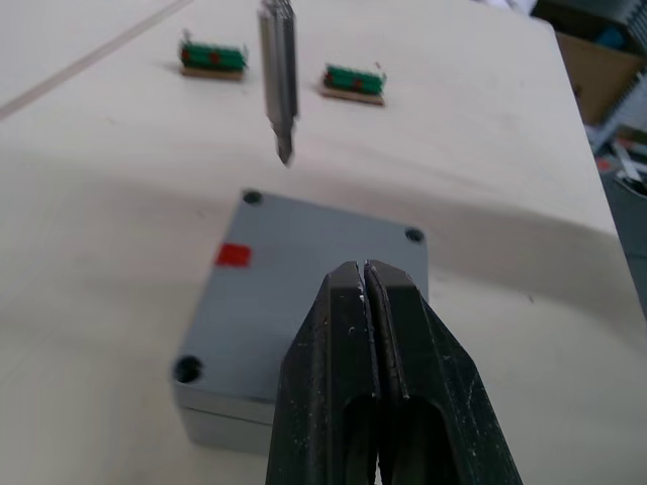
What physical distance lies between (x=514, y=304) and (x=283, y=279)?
142 millimetres

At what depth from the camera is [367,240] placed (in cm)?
14.5

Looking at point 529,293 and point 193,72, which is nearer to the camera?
point 529,293

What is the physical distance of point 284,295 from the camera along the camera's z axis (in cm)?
12.3

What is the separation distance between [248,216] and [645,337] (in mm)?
222

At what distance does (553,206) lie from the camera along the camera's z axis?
0.27m

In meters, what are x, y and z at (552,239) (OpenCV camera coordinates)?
(0.146, -0.002, 0.250)

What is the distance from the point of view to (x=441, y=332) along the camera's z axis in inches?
2.67

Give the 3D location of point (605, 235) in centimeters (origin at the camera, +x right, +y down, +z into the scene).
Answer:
(19.1, -0.5, 26.5)

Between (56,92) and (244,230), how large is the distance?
0.20 m

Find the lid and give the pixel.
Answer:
(312, 282)

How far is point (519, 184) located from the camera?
0.28 m

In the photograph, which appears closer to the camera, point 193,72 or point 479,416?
point 479,416

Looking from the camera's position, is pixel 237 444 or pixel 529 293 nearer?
pixel 237 444

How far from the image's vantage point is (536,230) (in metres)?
0.25

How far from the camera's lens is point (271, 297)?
12.2cm

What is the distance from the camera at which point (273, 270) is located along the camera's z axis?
0.421ft
